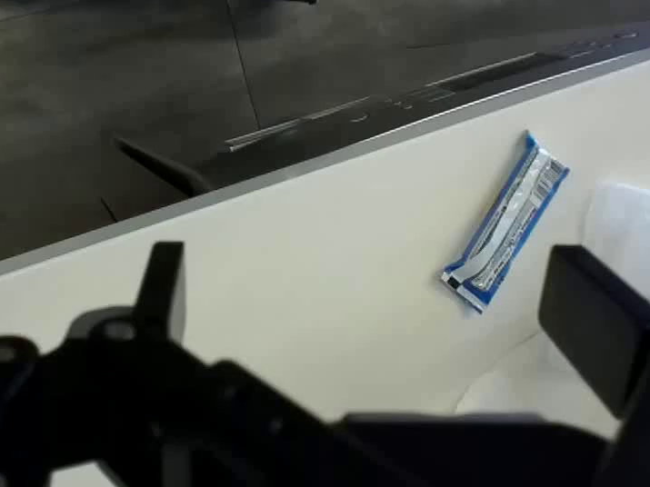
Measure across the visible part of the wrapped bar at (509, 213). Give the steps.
Real size ~ 12.9 cm
Endpoints: (460, 297), (547, 151)
Size in the image = sqrt((547 - 460)**2 + (297 - 151)**2) = 170 px
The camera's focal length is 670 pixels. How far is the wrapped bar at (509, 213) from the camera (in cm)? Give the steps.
Depth = focal length * real size / size in the image = 670 * 12.9 / 170 = 50.8 cm
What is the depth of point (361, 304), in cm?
49.7
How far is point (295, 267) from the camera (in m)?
0.477
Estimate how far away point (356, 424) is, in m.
0.098
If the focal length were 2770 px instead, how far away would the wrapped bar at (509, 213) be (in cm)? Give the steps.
Depth = focal length * real size / size in the image = 2770 * 12.9 / 170 = 210.2 cm
